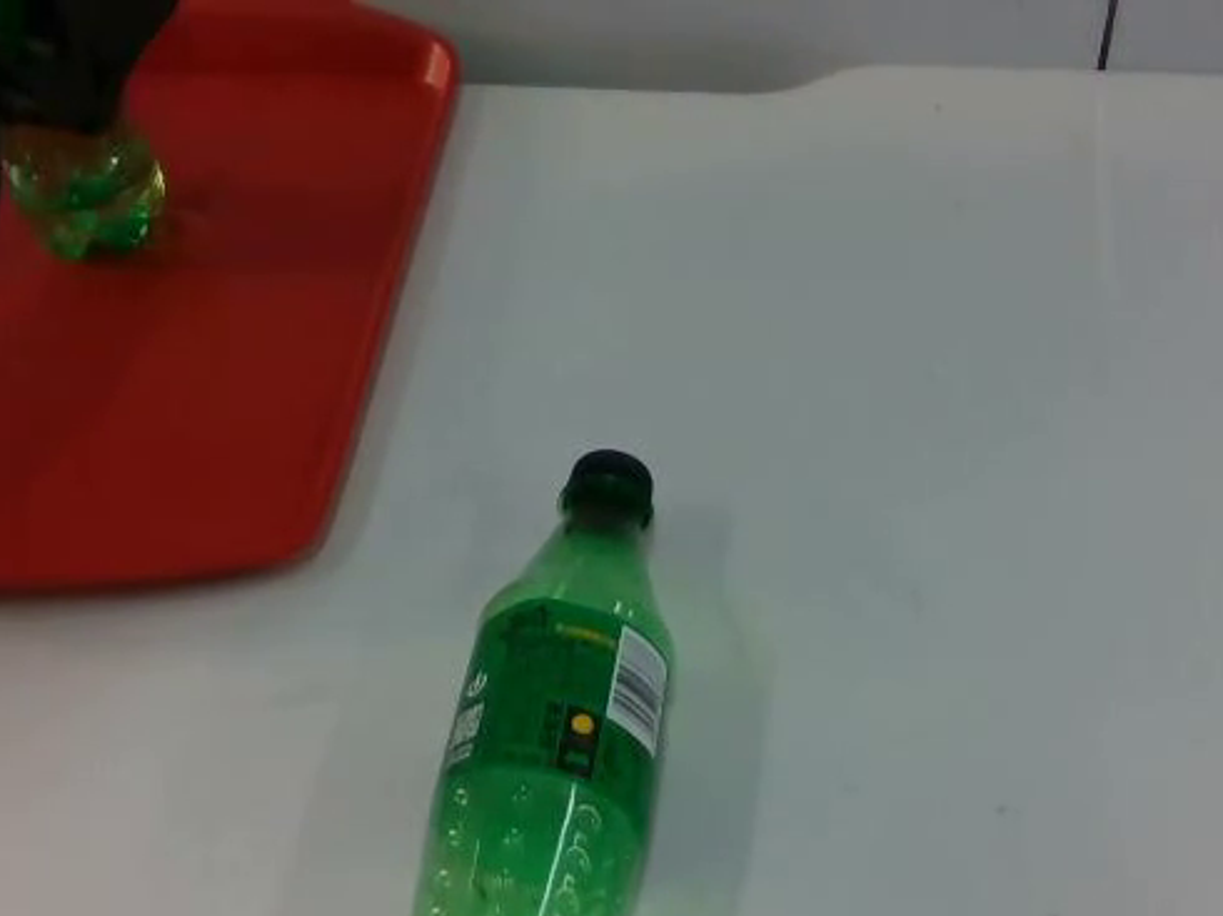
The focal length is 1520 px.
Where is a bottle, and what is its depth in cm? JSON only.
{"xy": [547, 774], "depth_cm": 40.1}
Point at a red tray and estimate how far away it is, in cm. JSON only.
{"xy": [126, 423], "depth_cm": 58.7}
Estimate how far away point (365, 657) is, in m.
0.509
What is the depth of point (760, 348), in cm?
60.1
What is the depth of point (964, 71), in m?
0.722
